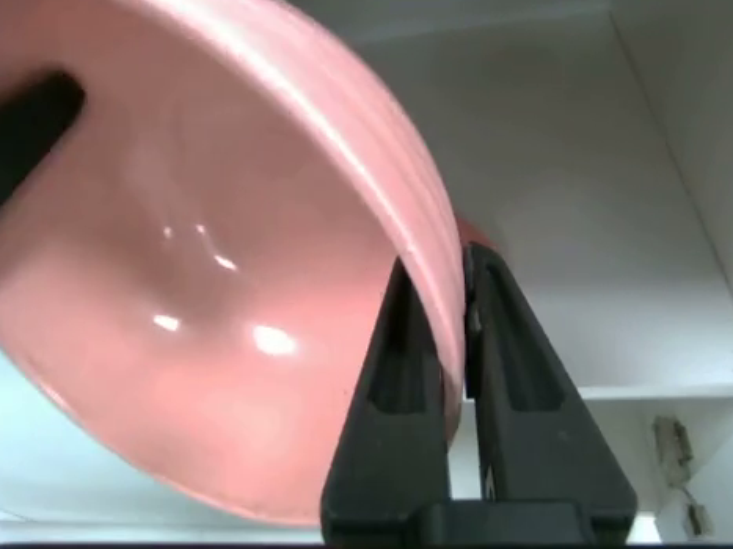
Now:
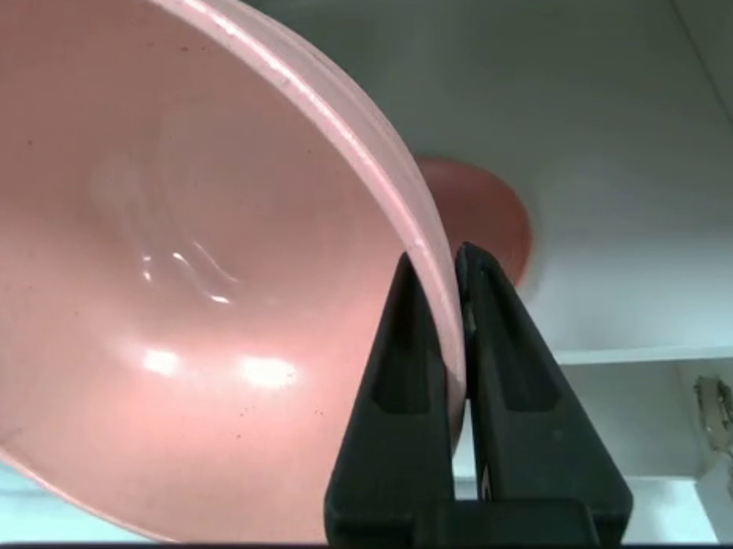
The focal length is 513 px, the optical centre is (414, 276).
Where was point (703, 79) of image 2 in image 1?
[662, 141]
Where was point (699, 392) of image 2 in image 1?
[657, 431]
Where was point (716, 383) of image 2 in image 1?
[673, 423]
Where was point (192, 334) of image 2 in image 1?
[193, 355]
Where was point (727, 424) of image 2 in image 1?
[682, 462]
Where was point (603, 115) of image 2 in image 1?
[572, 169]
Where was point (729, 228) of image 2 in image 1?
[680, 277]
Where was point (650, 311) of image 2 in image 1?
[608, 351]
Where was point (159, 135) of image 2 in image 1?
[181, 181]
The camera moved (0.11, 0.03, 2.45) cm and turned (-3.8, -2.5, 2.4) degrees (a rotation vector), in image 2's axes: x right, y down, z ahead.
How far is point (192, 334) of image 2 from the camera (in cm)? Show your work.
Match in image 1: (193, 355)
Lens distortion: small
Corrected for the turn = (193, 355) rotated by (3.8, 2.5, -2.4) degrees = (223, 328)
Shift in x = 223 - 192 = 31 px
Pixels from centre = 223 - 414 = -191 px
Depth = (focal length · move right - pixels from centre · move ahead) / shift = (513 · 0.11 - (-191) · 2.45) / 31 = (56.43 - (-467.95)) / 31 = 524.38 / 31 = 16.9 cm
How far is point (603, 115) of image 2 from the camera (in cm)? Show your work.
Match in image 1: (572, 169)
Lens distortion: small
Corrected for the turn = (572, 169) rotated by (3.8, 2.5, -2.4) degrees = (594, 124)
Shift in x = 594 - 603 = -9 px, too small to triangulate
Depth by eye ≈ 40.7 cm
